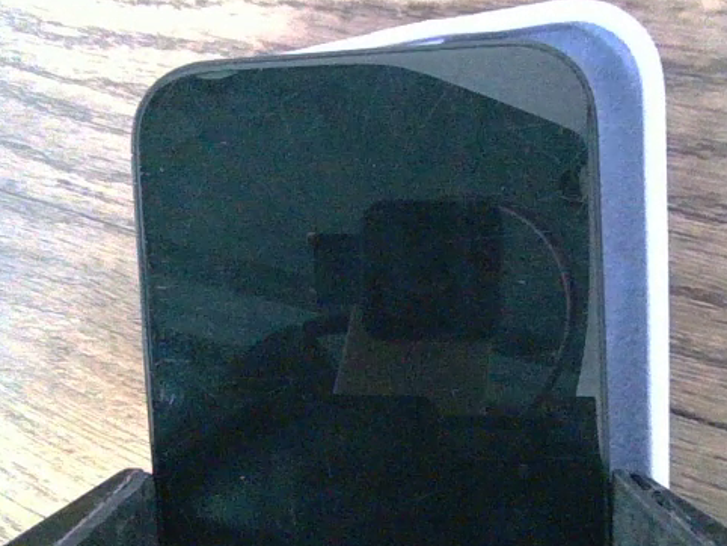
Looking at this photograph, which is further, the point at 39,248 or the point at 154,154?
the point at 39,248

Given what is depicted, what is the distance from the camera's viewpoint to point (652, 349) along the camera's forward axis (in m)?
0.094

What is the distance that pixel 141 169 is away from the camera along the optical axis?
3.66 inches

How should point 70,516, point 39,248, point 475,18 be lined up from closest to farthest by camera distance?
point 70,516, point 475,18, point 39,248

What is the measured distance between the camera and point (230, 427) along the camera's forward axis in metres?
0.092

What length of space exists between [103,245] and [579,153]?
0.361 feet

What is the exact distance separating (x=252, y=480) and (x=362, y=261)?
0.038m

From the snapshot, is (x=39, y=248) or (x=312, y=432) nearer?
(x=312, y=432)

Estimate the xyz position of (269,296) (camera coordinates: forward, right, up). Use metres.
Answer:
(0.091, -0.014, -0.004)

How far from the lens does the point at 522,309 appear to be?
86mm

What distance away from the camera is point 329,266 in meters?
0.089

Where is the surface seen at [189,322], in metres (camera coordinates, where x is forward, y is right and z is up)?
(0.093, -0.027, -0.008)

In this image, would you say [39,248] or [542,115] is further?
[39,248]

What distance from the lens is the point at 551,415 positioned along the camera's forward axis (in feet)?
0.282

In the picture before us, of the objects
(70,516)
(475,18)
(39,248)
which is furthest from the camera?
(39,248)

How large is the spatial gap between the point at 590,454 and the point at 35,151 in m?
0.142

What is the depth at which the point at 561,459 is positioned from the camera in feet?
0.282

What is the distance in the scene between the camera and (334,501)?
0.090 metres

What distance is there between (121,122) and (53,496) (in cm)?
10.1

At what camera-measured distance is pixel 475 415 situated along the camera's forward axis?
0.087 m

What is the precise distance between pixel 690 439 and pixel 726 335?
0.019 meters

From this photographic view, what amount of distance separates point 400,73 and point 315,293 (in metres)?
0.035

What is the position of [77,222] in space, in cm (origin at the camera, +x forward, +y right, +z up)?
(14.4, -6.9, 1.2)
